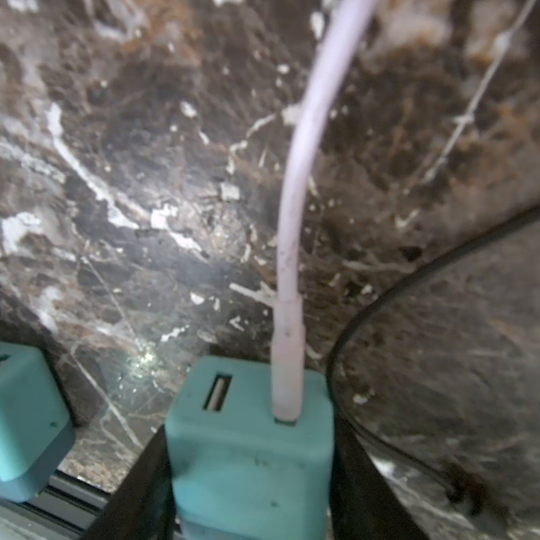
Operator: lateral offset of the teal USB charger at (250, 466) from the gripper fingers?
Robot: left by 0.1 cm
